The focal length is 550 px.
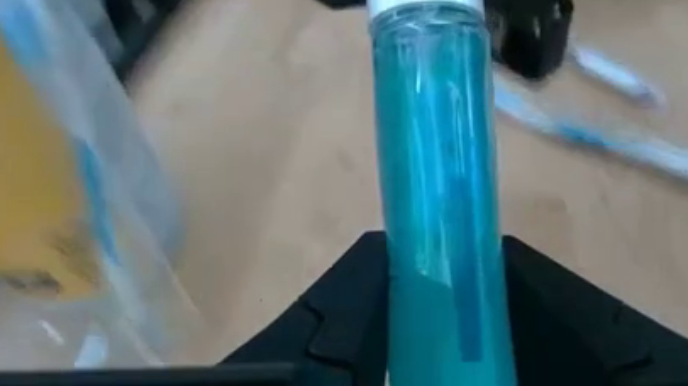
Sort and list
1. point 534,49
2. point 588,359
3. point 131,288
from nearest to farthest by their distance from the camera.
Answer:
point 588,359 → point 534,49 → point 131,288

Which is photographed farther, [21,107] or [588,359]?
[21,107]

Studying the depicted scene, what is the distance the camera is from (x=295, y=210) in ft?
1.17

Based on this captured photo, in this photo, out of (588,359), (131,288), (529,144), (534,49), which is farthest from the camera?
(529,144)

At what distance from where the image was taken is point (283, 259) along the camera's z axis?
0.33 meters

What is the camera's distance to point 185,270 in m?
0.34

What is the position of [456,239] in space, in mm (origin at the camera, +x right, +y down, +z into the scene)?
(19, 8, 92)

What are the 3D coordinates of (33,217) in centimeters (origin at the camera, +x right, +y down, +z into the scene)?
(-14.4, 1.1, 26.9)

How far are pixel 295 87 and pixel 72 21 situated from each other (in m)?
0.21

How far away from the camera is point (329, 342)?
0.215ft

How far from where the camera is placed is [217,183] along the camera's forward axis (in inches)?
15.01

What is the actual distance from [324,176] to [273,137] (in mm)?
58

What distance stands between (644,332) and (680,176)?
1.051 ft

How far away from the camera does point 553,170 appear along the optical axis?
1.142ft

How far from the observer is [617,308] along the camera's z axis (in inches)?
2.80

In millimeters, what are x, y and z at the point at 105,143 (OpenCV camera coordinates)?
(-115, -25, 276)

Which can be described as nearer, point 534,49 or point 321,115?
point 534,49

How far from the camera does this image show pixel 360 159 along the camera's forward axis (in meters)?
0.38

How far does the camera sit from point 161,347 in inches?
12.08

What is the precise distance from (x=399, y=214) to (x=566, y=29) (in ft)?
0.45
